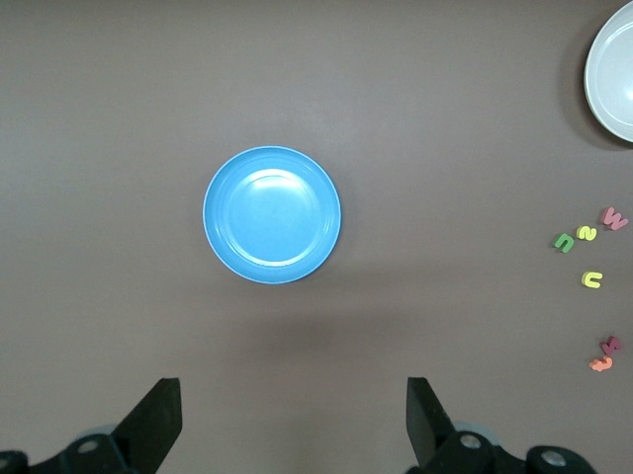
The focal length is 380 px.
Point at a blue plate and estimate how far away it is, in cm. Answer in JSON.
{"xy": [271, 209], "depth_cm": 56.1}
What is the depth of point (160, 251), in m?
0.578
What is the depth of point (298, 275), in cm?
55.8
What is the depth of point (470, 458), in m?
0.097
